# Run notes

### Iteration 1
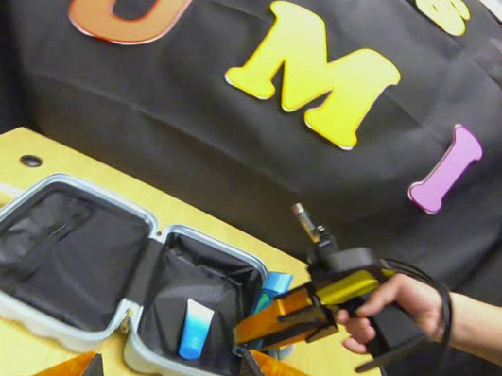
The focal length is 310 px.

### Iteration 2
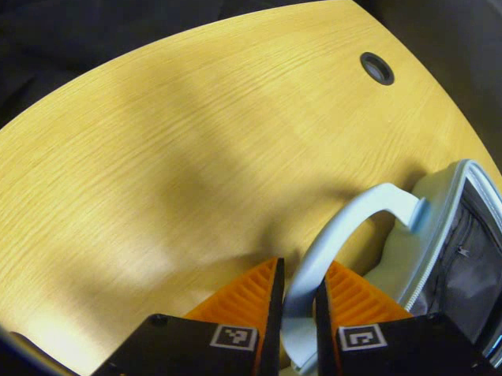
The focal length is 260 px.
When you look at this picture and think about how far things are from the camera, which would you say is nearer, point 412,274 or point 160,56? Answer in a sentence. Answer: When point 412,274 and point 160,56 are compared by distance to the camera, the closer is point 412,274.
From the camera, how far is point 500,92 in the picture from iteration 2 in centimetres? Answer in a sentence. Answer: Point 500,92 in the picture from iteration 2 appears at a camera distance of 20.9 centimeters.
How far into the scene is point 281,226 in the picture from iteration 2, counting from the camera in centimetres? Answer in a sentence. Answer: The distance between the lens and point 281,226 in the picture from iteration 2 is 15.9 centimeters.
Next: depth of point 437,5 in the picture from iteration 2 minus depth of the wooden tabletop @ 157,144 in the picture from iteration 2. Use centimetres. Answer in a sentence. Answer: The extra depth of point 437,5 in the picture from iteration 2 over the wooden tabletop @ 157,144 in the picture from iteration 2 is 3.6 centimeters.
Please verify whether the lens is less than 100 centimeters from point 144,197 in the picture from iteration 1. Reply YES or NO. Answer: YES
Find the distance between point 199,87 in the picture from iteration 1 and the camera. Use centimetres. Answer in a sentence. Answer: Point 199,87 in the picture from iteration 1 lies at roughly 63.3 centimeters from the camera.
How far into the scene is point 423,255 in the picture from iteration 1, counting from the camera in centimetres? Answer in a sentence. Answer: The depth of point 423,255 in the picture from iteration 1 is 90.3 centimeters.
